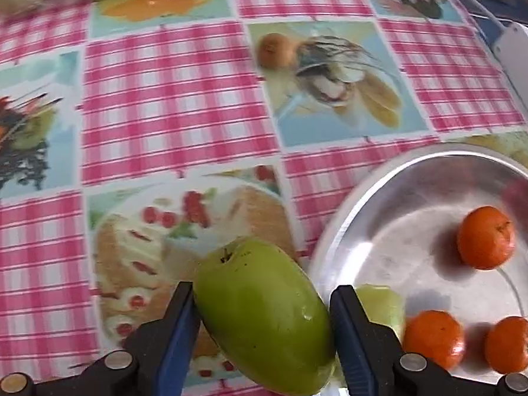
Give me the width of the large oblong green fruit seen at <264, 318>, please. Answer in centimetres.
Looks like 3.3 centimetres.

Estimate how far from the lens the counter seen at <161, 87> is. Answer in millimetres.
That's 233 millimetres.

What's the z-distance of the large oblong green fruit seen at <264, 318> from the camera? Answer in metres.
That's 0.092 metres.

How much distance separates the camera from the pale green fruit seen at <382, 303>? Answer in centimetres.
It's roughly 16.0 centimetres from the lens.

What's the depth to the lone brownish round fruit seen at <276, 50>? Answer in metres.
The camera is 0.230 metres from the lone brownish round fruit seen at <276, 50>.

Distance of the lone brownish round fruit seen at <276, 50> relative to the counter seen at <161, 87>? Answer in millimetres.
My estimate is 82 millimetres.

